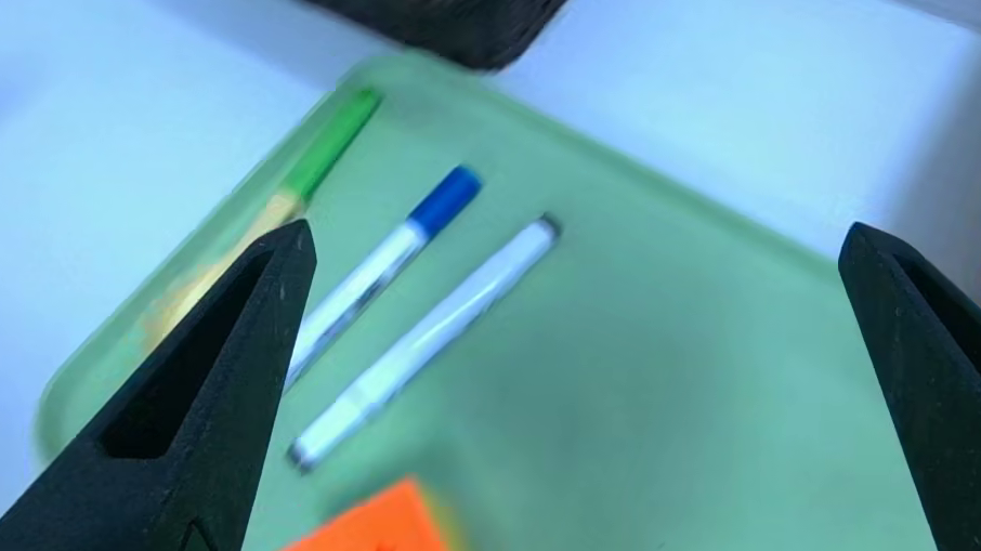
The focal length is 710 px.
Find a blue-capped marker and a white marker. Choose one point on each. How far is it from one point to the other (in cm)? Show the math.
Blue-capped marker: pixel (444, 204), depth ≈ 33.0 cm
White marker: pixel (515, 258), depth ≈ 31.2 cm
Offset across the image ≈ 4.2 cm
Depth offset = 33.0 - 31.2 = 1.8 cm
Distance = √(offset across the image² + depth offset²) = √(4.2² + 1.8²) = 4.6 cm
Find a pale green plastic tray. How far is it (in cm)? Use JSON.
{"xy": [645, 431], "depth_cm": 28.9}
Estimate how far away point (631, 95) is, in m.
0.369
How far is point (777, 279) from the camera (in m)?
0.310
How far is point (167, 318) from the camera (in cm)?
32.5
